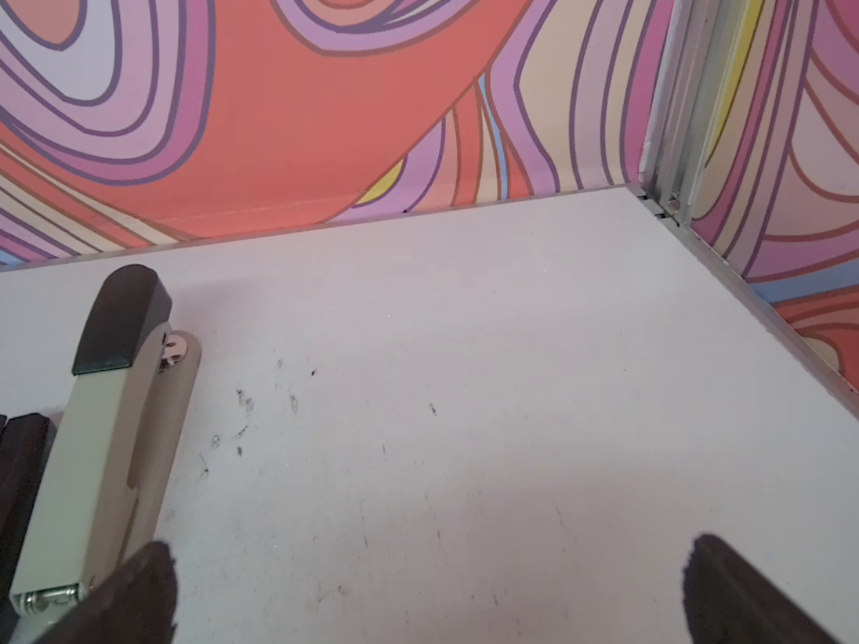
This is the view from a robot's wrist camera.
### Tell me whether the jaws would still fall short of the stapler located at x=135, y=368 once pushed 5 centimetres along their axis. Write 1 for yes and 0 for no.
1

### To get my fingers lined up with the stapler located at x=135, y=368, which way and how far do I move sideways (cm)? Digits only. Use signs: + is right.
-13.7

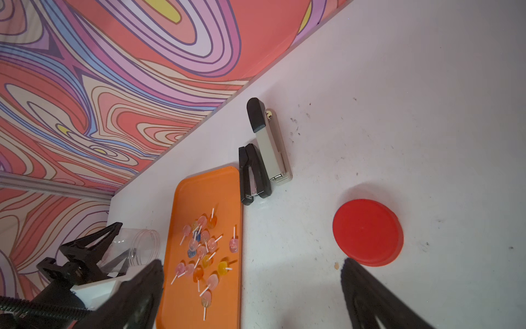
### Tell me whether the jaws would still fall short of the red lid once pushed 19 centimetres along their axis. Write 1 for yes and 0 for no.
0

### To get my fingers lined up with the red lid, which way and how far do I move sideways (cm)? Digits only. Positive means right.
13.0

